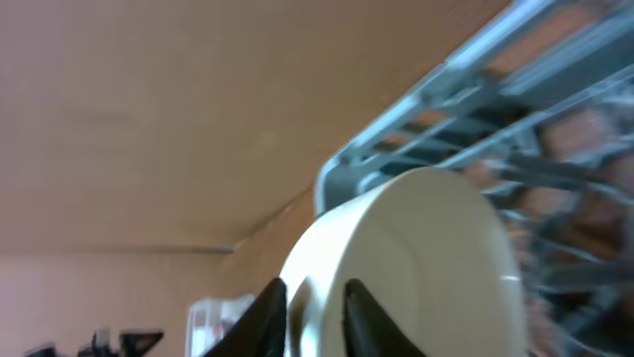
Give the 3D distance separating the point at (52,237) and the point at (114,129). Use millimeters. about 473 millimeters
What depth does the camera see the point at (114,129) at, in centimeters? about 33.8 centimeters
